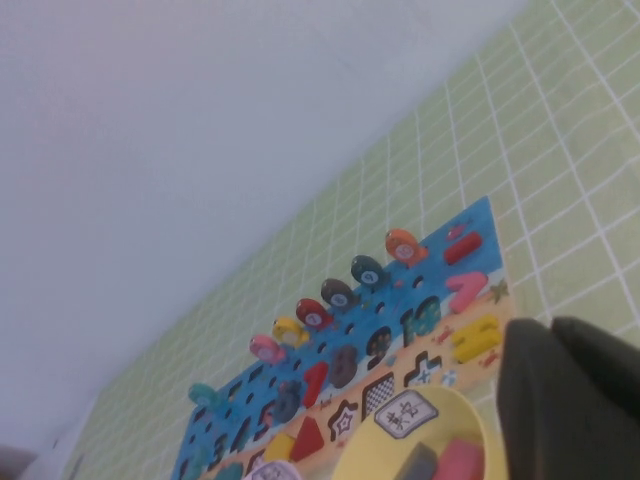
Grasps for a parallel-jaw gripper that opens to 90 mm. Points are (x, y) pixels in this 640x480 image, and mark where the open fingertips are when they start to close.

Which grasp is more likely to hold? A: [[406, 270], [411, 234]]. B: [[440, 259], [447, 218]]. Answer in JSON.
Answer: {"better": "A", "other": "misses"}

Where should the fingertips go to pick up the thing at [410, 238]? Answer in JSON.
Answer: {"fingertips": [[404, 271], [414, 232]]}

